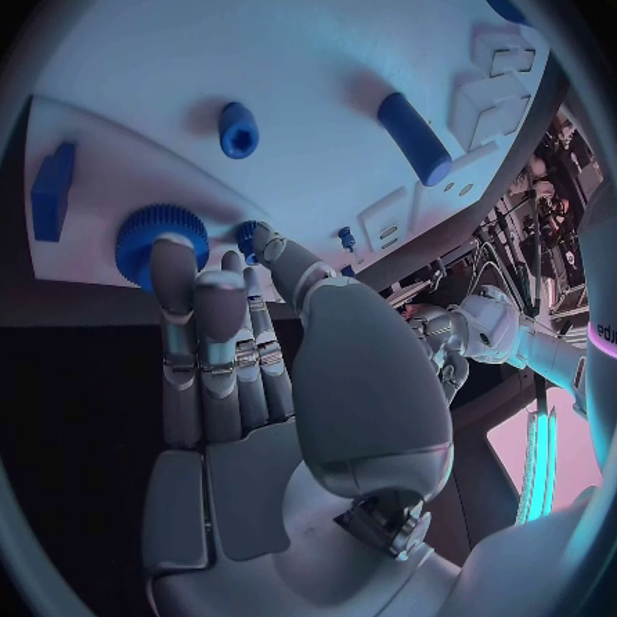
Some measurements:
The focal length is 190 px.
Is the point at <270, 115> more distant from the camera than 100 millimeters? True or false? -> False
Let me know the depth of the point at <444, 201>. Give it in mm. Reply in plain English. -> The camera sees the point at <444, 201> at a depth of 183 millimeters.
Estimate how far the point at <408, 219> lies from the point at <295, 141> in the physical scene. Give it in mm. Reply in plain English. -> Taking depth into account, the point at <295, 141> and the point at <408, 219> are 175 millimeters apart.
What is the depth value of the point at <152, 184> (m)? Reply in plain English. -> In camera coordinates, the point at <152, 184> has a depth of 0.062 meters.
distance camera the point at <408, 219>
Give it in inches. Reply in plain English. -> The point at <408, 219> has a depth from the camera of 7.8 inches.
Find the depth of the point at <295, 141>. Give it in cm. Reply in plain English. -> The estimated depth of the point at <295, 141> from the camera is 8.0 centimeters.
